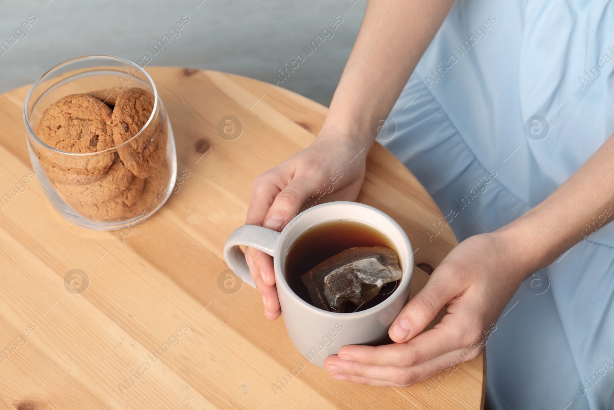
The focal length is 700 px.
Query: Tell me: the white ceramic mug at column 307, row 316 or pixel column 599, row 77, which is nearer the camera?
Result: white ceramic mug at column 307, row 316
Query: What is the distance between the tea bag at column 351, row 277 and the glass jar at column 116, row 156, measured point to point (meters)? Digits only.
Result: 0.188
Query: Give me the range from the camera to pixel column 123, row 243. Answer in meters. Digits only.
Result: 0.543
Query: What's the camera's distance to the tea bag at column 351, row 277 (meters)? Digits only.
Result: 0.440
